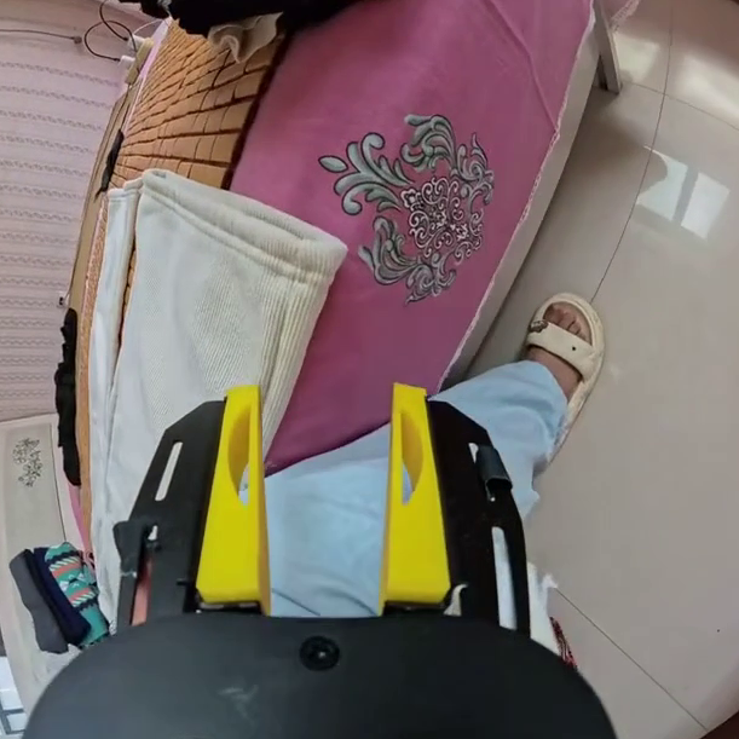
From where this photo was taken, how far away is the spot at column 384, row 240, in cm? A rough figure will do. -> 18
quick q: the spot at column 396, row 184 under 7.9 cm from the cam? Return a boolean. -> False
At what distance from the camera does the spot at column 484, row 119 appear, in cm? A rough figure will do. -> 18
Let me know whether the spot at column 24, row 426 is farther from the camera than 75 cm. Return a boolean. -> True
What is the distance between the camera and the spot at column 565, row 283, in cm? A rough figure will do. -> 48
